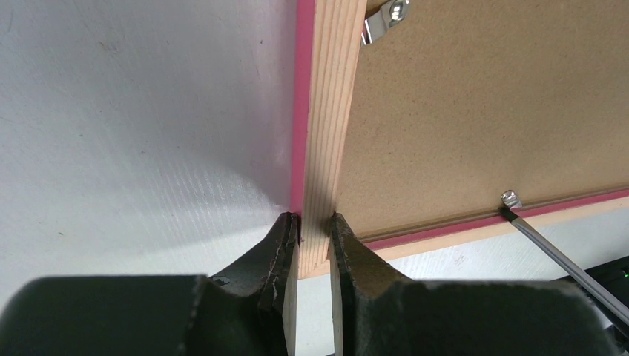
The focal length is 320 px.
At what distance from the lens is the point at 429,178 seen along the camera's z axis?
0.520ft

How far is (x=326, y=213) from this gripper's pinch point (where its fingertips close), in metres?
0.011

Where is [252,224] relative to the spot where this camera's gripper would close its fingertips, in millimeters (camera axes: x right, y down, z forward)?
(-31, 2, 7)

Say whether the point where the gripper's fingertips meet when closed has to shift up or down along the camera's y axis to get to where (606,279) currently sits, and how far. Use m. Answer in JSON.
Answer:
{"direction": "down", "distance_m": 0.107}

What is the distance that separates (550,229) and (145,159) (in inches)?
11.82

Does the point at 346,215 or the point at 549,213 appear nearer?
the point at 346,215

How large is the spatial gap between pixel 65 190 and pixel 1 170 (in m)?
0.018

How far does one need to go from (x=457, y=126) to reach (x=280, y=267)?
10.1 cm

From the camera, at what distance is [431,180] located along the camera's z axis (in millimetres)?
160

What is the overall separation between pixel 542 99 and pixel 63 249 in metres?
0.218

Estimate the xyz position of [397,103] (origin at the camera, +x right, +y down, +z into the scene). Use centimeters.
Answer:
(3.0, -3.0, 12.3)

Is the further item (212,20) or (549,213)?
(549,213)

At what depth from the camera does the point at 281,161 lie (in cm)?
13.4

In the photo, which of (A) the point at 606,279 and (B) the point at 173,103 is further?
(A) the point at 606,279

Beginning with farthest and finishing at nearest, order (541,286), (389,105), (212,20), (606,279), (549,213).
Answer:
(606,279)
(549,213)
(389,105)
(212,20)
(541,286)

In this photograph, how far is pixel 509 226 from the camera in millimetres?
203

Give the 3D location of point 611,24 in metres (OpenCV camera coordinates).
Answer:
(0.118, -0.063, 0.129)

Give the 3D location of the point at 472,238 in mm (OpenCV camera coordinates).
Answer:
(95, 35, 198)

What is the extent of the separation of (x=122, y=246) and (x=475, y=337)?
5.99 inches

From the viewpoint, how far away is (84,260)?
0.461 feet

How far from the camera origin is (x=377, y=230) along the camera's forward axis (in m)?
0.176

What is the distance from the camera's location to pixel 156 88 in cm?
10.1

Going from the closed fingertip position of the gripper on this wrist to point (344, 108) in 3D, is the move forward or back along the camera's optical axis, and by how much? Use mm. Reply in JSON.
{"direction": "back", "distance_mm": 40}

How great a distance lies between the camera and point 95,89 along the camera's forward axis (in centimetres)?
9.6

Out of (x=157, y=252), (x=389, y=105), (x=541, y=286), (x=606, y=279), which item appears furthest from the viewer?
(x=606, y=279)

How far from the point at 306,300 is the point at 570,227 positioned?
23.6 centimetres

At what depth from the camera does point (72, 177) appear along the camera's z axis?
113mm
